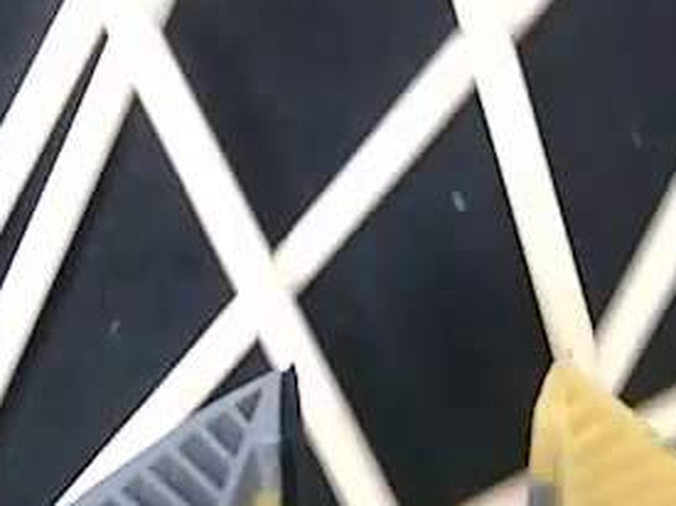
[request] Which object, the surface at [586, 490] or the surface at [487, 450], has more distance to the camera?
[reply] the surface at [487, 450]
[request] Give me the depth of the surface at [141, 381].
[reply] 14.9 centimetres
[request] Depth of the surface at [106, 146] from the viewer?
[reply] 14.3 centimetres
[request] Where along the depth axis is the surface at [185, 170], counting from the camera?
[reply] 14.3 centimetres
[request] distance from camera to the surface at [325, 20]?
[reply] 13.9 centimetres
